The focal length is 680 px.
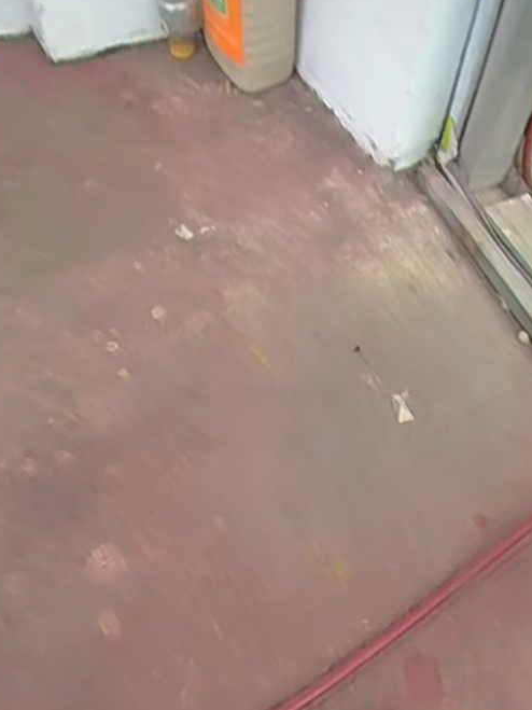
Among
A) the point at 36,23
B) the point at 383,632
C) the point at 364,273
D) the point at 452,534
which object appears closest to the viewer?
the point at 383,632

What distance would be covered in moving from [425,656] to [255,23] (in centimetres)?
85.8

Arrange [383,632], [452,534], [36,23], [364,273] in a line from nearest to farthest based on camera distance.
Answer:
[383,632] → [452,534] → [364,273] → [36,23]

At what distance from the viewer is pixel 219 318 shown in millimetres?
884

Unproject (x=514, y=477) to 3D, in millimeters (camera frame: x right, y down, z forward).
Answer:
(280, 139, 760)

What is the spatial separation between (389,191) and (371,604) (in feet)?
1.979

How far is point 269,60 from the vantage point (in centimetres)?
107.8

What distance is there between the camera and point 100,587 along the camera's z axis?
0.685 metres

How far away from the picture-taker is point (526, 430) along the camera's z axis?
79.1 cm

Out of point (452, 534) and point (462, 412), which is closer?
point (452, 534)

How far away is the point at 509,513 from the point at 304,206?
0.514m

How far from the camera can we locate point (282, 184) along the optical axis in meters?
1.042

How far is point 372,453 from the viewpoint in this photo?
0.774m

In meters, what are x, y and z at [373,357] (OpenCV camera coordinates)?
(0.132, 0.004, 0.845)

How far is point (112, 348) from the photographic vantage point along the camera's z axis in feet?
2.797

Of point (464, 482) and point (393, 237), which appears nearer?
point (464, 482)

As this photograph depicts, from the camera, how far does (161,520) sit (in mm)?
722

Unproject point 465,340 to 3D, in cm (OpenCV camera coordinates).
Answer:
(25.1, -1.6, 86.6)

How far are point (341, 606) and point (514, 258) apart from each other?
0.504 m

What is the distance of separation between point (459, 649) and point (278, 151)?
74.8 cm

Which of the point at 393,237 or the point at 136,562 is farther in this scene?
the point at 393,237

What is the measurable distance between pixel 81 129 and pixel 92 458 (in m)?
0.568

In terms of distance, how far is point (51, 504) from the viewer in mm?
751
